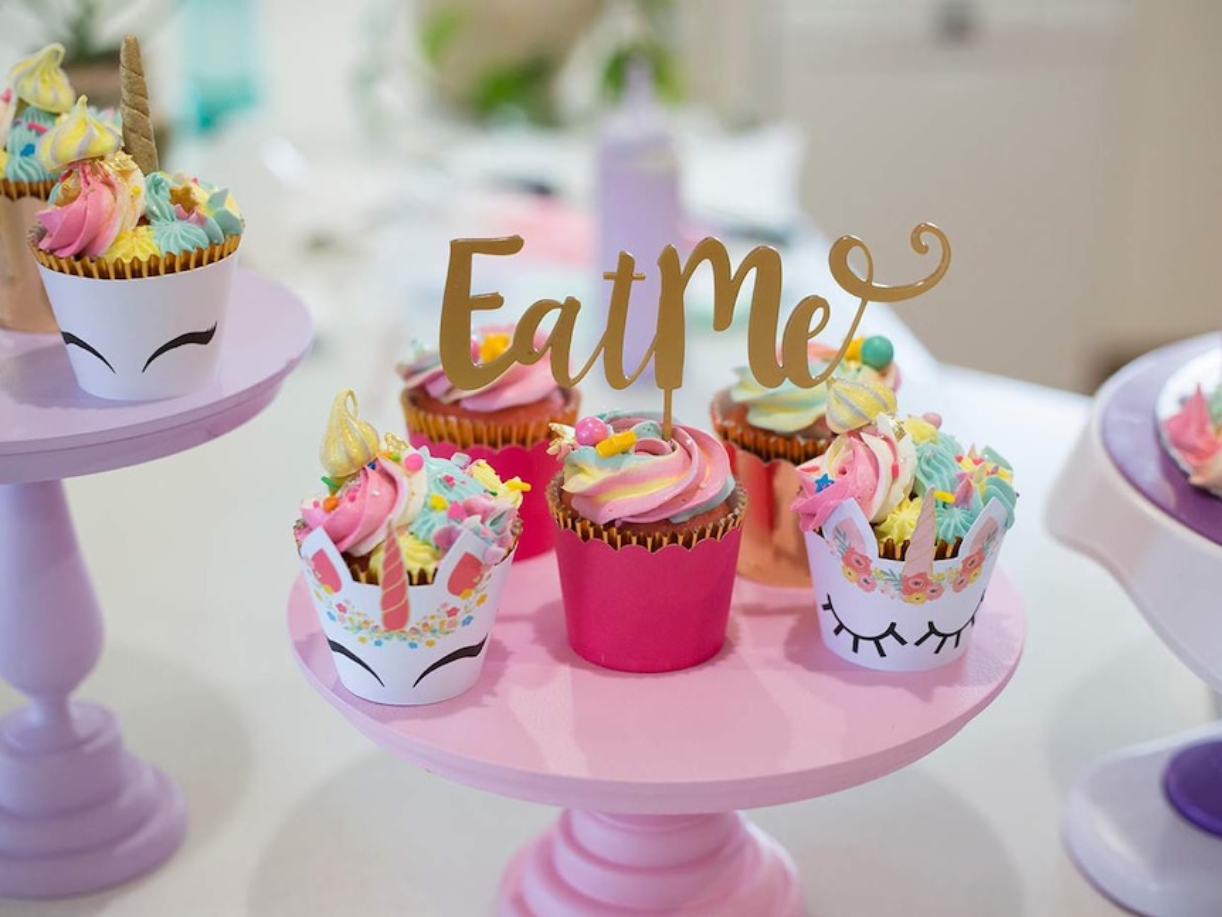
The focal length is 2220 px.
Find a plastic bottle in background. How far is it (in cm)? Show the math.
Position in the image: (638, 204)
Endpoints: (638, 60), (641, 380)
Size in pixels = √((641 − 638)² + (380 − 60)²) = 320 px
True size ≈ 16.4 cm
Distance from the camera = focal length × true size / size in pixels = 2220 × 16.4 / 320 = 113.8 cm
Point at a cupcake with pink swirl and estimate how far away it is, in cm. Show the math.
Position in the image: (404, 560)
Endpoints: (350, 393), (424, 702)
Size in pixels = √((424 − 350)² + (702 − 393)²) = 318 px
True size ≈ 10.2 cm
Distance from the camera = focal length × true size / size in pixels = 2220 × 10.2 / 318 = 71.2 cm
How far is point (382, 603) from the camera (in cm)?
70.2
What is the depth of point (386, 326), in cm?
126.7
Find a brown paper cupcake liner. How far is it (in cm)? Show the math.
Position in the image: (133, 267)
Endpoints: (40, 261), (236, 250)
Size in pixels = √((236 − 40)² + (261 − 250)²) = 196 px
True size ≈ 6.7 cm
Distance from the camera = focal length × true size / size in pixels = 2220 × 6.7 / 196 = 75.9 cm
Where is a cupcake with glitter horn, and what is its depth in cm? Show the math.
Position in the image: (132, 254)
Endpoints: (124, 41), (160, 396)
Size in pixels = √((160 − 124)² + (396 − 41)²) = 357 px
True size ≈ 12.3 cm
Distance from the camera = focal length × true size / size in pixels = 2220 × 12.3 / 357 = 76.5 cm
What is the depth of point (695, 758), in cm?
69.4
